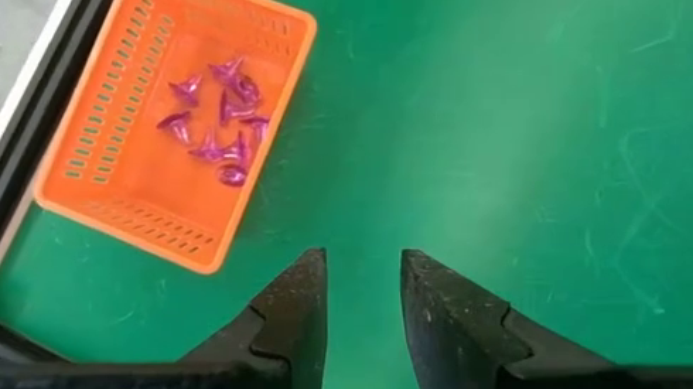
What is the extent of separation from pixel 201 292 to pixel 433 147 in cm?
17.9

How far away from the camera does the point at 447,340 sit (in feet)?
0.253

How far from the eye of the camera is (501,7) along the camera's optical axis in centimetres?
30.9

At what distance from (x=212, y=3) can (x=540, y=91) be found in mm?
215

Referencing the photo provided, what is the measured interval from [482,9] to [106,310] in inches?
12.65

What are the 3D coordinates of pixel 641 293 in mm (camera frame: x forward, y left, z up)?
(299, -187, -63)

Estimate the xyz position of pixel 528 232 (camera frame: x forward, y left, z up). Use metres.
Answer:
(0.300, -0.116, -0.024)

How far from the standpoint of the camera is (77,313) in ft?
0.972

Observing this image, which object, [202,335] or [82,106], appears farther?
[202,335]

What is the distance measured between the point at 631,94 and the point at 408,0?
0.520 feet

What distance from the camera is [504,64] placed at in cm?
30.6

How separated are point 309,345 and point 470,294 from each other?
30 mm

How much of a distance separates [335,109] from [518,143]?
0.398ft

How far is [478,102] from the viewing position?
30.5 cm

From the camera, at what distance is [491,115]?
304 millimetres

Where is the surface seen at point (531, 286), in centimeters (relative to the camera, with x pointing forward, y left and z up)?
(29.9, -11.7, -5.9)

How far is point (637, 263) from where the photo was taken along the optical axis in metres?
0.300

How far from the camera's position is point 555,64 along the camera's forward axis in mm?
307

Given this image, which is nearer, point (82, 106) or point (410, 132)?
point (82, 106)

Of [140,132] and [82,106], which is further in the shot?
[140,132]

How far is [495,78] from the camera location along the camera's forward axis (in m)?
0.306
